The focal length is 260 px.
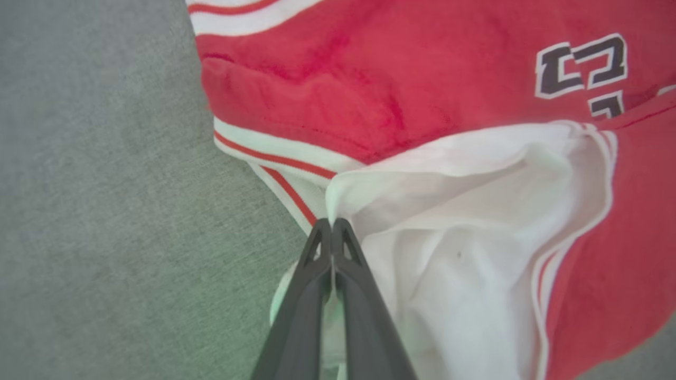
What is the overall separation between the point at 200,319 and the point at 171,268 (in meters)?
0.031

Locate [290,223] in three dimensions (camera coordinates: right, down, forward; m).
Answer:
(-0.024, 0.022, 0.139)

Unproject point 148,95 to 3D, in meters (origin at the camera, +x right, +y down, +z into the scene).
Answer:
(-0.113, -0.053, 0.154)

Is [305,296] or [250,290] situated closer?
[305,296]

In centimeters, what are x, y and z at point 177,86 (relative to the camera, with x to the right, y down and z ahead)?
(-9.5, -5.8, 15.4)

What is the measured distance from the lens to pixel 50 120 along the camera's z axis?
6.06 inches

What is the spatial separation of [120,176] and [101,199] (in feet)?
0.054

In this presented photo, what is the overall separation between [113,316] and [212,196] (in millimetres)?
83

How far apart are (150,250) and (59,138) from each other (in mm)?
95

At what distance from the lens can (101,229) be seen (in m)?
0.141

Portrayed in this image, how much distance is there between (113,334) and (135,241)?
51 mm

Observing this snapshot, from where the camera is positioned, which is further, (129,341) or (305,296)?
(129,341)

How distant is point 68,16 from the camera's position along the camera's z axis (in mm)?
169

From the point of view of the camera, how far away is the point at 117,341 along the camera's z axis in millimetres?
132

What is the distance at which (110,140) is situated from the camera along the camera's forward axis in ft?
0.490

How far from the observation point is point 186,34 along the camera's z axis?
0.161 metres

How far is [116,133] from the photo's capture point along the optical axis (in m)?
0.150

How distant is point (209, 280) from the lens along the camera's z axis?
13.6 cm

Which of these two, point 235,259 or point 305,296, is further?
point 235,259

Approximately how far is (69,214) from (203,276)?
8.9 centimetres

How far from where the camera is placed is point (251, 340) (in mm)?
132
